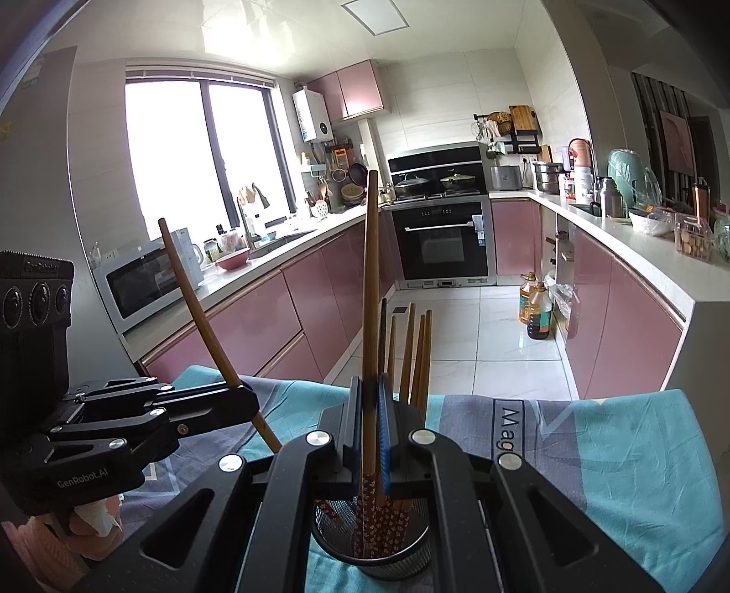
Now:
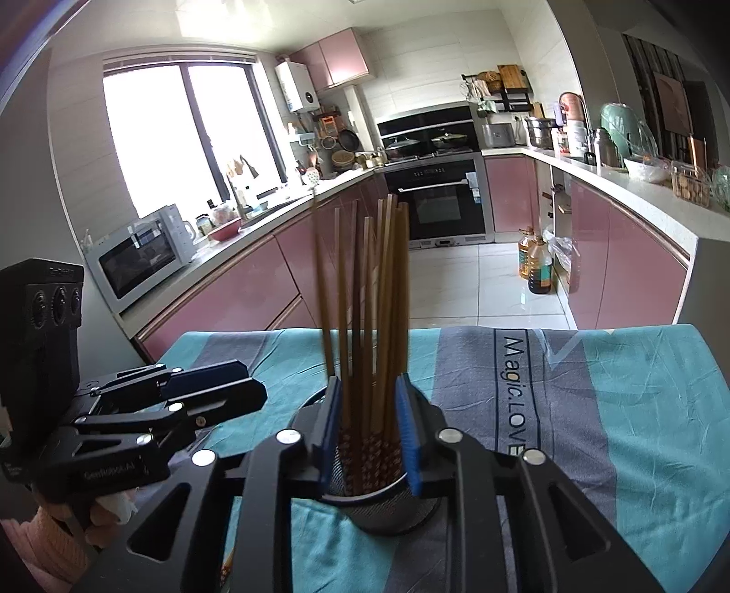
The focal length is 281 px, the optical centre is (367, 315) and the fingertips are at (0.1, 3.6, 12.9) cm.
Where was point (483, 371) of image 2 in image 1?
[481, 441]
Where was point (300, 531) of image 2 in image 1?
[310, 574]
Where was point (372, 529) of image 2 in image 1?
[376, 576]
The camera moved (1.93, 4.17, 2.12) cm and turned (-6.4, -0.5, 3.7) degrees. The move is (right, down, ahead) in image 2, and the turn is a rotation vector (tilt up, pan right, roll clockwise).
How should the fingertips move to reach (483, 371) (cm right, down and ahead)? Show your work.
Same point in image 1: (481, 441)
Lens distortion: too large to triangulate
Estimated depth ≈ 25.4 cm
Right of the camera ≈ 11.3 cm
Down from the camera ≈ 5.5 cm
From the fingertips = (right, down, depth) - fingertips = (11.3, 5.5, 25.4) - (0.1, 3.6, 12.9) = (11.2, 1.9, 12.5) cm
Is that point where the fingertips would close? no
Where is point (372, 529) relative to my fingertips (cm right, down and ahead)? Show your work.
Same point in image 1: (376, 576)
Lens distortion: too large to triangulate
Estimated depth ≈ 15.9 cm
Right of the camera ≈ 0.4 cm
Down from the camera ≈ 15.4 cm
From the fingertips = (right, down, depth) - fingertips = (0.4, 15.4, 15.9) - (0.1, 3.6, 12.9) = (0.3, 11.8, 3.0) cm
Is that point where the fingertips would close? no
